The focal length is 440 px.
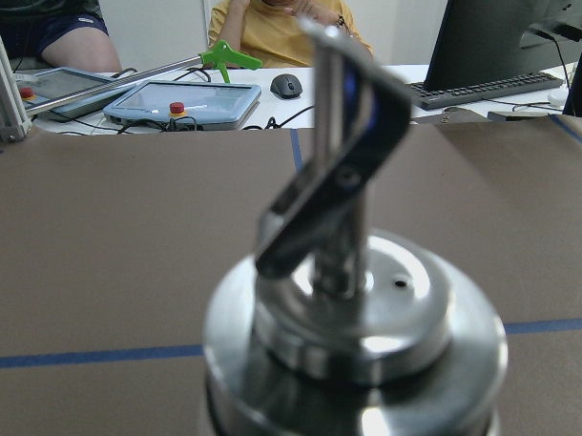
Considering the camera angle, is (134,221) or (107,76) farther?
(107,76)

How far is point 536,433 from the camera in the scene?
26.5 cm

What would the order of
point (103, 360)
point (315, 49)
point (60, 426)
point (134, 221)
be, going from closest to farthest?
point (315, 49)
point (60, 426)
point (103, 360)
point (134, 221)

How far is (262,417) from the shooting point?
0.434 feet

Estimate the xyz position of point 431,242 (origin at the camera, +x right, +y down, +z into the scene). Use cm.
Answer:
(13.6, 2.4, 42.5)

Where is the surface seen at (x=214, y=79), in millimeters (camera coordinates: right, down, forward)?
(-192, -347, 1107)

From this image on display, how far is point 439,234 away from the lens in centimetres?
43.7

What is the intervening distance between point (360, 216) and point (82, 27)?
5.120 feet

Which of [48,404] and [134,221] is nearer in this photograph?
[48,404]

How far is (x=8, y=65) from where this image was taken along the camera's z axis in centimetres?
56.4

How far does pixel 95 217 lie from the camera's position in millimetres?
460

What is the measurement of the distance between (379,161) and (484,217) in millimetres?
386

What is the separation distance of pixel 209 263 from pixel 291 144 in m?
0.27

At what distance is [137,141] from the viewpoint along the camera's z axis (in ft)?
2.03

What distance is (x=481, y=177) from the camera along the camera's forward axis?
1.745 feet

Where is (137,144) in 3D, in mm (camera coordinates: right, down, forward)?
(-211, -101, 609)

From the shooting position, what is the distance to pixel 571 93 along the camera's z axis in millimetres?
749

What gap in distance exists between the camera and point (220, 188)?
0.51m

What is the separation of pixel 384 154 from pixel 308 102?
3.126 feet

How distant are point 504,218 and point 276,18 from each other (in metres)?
1.17

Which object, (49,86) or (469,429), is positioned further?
(49,86)

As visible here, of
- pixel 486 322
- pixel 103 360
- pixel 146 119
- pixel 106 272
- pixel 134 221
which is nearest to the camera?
pixel 486 322

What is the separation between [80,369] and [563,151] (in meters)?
0.62
